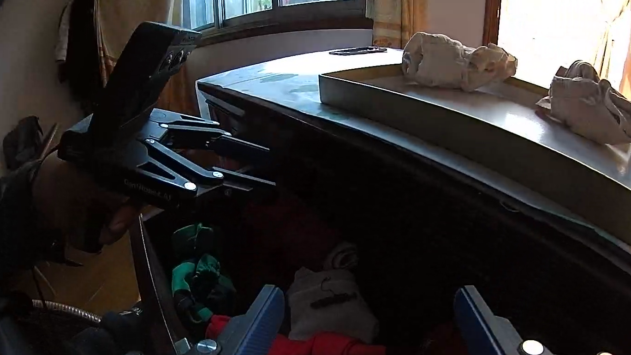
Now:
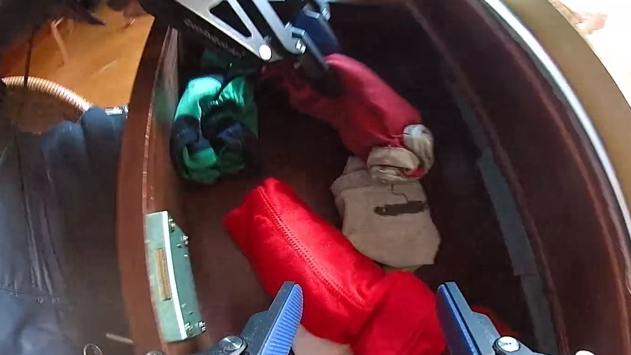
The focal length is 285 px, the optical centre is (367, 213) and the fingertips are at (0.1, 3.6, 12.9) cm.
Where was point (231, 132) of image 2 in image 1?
[215, 291]
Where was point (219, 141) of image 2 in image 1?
[209, 300]
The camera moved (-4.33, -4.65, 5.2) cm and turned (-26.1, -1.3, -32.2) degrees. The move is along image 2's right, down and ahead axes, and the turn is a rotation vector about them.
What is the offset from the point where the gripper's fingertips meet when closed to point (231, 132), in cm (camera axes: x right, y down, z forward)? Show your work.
Match in image 1: (215, 291)
Lens distortion: too large to triangulate
Estimated depth ≈ 17.1 cm
Right of the camera ≈ -9.2 cm
Down from the camera ≈ -5.5 cm
Offset = (right, down, depth) − fingertips = (-9.2, -5.5, 17.1) − (0.1, 3.6, 12.9) = (-9.3, -9.1, 4.2) cm
Between the fingers? no
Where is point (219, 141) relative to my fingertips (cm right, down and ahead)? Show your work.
Match in image 1: (209, 300)
Lens distortion: too large to triangulate
Estimated depth ≈ 17.0 cm
Right of the camera ≈ -10.1 cm
Down from the camera ≈ -4.9 cm
Offset = (right, down, depth) − fingertips = (-10.1, -4.9, 17.0) − (0.1, 3.6, 12.9) = (-10.2, -8.5, 4.1) cm
Between the fingers? no
